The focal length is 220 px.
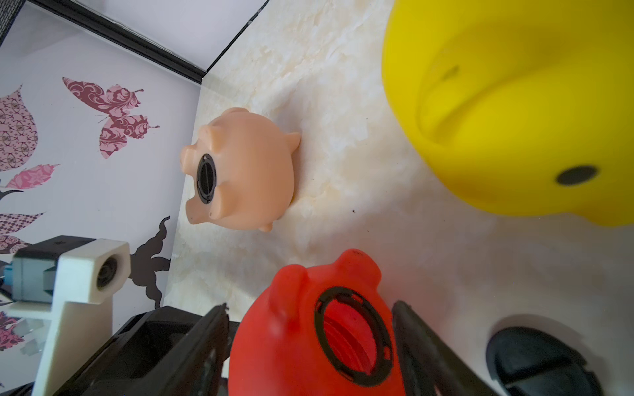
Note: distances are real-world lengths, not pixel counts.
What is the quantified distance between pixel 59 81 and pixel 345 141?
0.664 metres

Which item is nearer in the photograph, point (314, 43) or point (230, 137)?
point (230, 137)

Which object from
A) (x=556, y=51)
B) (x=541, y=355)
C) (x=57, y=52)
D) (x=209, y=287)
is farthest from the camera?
(x=57, y=52)

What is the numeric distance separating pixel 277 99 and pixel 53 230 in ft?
1.832

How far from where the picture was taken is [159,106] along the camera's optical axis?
0.613 m

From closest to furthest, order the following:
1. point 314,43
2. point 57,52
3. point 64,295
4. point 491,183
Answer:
point 491,183, point 64,295, point 314,43, point 57,52

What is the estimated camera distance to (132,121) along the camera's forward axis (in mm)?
573

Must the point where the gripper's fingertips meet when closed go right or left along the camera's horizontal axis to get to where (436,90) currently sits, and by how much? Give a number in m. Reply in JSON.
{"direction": "right", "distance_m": 0.031}

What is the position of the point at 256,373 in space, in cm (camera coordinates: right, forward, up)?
(-2.4, 10.0, -7.6)

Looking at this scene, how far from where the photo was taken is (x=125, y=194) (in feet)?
1.842

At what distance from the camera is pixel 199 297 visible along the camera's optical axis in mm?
408

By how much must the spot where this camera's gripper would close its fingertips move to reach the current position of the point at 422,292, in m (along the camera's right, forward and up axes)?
(0.076, 0.054, -0.013)

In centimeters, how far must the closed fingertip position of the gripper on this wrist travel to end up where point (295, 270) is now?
2.7

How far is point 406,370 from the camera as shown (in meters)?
0.084

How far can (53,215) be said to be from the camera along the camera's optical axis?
0.473 metres

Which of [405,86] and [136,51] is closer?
[405,86]

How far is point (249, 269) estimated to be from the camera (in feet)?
0.996

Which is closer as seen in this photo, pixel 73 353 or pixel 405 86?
pixel 405 86

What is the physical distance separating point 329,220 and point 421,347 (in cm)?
14.8

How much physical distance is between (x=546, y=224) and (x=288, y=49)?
1.101 ft

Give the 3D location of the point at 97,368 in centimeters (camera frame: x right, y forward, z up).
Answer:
(-13.8, 14.5, -10.9)

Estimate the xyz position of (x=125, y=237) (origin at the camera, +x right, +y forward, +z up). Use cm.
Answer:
(-46.2, 56.0, -11.1)

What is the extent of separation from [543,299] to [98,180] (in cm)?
74.8

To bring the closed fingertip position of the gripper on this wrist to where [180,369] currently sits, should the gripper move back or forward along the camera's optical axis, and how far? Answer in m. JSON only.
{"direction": "back", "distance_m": 0.031}

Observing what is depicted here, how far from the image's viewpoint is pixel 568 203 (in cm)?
7.0

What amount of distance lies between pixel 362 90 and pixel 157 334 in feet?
0.883

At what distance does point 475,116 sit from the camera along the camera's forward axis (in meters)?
0.064
